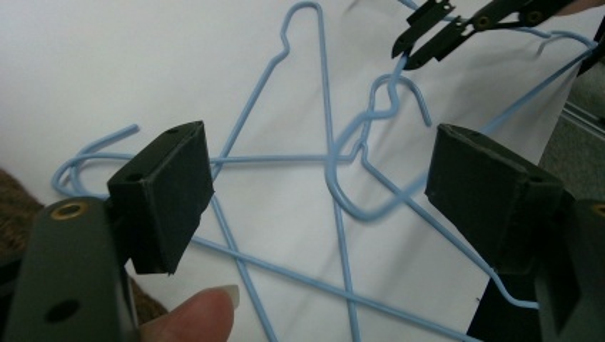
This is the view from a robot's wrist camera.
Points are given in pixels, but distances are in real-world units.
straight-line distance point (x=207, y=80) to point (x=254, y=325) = 0.197 m.
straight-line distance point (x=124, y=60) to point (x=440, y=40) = 0.250 m.
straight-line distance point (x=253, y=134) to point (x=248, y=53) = 0.085 m.
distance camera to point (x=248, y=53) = 0.282 m.
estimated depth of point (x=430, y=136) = 0.267 m.
